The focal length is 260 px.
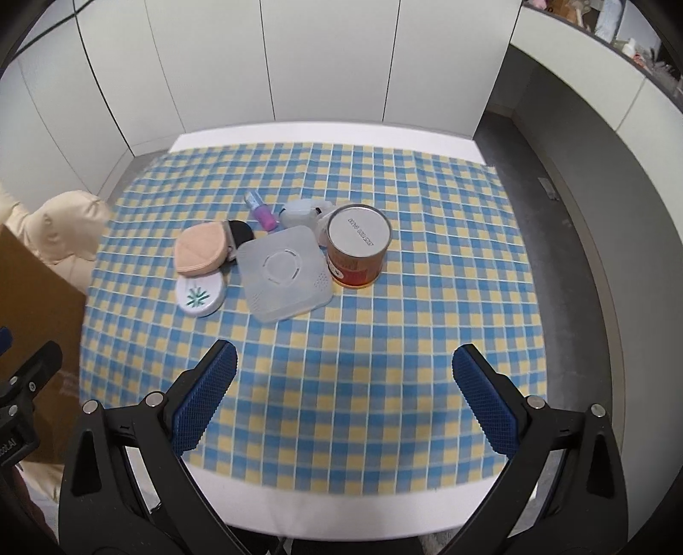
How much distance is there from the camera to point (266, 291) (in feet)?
0.76

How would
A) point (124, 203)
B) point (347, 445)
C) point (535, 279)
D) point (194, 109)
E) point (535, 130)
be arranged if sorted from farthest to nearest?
point (535, 130)
point (194, 109)
point (535, 279)
point (124, 203)
point (347, 445)

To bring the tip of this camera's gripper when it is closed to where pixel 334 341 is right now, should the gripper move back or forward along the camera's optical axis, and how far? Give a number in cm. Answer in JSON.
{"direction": "forward", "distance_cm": 10.6}

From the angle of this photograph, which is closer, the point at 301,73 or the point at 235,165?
the point at 235,165

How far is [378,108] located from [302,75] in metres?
0.35

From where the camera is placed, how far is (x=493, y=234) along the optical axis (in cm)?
29.8

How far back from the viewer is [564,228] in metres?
0.92

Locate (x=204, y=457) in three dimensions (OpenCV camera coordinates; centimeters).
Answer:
(-13.0, 17.6, 17.5)

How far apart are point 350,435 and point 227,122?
1259mm

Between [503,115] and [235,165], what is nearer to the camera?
[235,165]

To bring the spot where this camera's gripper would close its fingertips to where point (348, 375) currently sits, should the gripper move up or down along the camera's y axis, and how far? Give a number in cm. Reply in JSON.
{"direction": "down", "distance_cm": 5.7}

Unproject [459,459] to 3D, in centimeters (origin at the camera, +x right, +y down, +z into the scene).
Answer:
(11.0, 17.9, 18.3)

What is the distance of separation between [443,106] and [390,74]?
10.69 inches

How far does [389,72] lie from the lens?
2.592 feet

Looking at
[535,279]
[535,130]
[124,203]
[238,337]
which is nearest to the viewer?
[238,337]

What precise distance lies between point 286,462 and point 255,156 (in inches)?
15.05

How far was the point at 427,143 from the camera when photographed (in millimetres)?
374

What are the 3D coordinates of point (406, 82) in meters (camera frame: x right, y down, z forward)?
(0.248, -0.737, 0.820)

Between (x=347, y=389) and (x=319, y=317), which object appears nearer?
(x=347, y=389)

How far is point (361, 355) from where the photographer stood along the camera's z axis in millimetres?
229

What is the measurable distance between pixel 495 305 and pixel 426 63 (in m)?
0.96

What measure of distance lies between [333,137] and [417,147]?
13.0 cm

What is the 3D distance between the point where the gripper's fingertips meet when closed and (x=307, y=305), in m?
0.11

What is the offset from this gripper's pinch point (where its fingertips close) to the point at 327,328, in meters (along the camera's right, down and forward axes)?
(-0.016, 0.017, 0.111)

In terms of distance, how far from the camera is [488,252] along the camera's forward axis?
0.28 meters

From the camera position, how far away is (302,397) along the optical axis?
0.21 m

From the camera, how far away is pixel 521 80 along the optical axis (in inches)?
42.27
